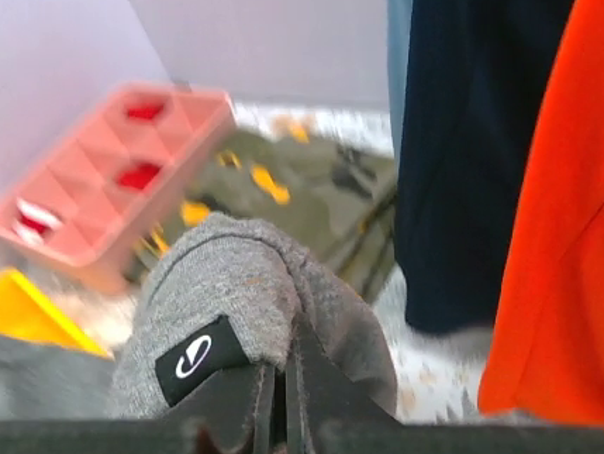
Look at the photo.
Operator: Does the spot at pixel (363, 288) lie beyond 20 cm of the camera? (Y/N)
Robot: Y
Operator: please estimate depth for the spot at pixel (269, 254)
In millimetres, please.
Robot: Somewhere near 135 mm.
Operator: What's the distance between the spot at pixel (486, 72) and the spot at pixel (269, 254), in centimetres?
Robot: ~21.5 cm
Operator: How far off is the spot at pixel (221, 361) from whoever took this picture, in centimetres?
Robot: Its depth is about 10.5 cm.
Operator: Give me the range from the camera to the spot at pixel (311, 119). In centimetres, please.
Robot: It's 81.3 cm away.
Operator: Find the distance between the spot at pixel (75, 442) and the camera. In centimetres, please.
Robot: 3.3 cm or so.
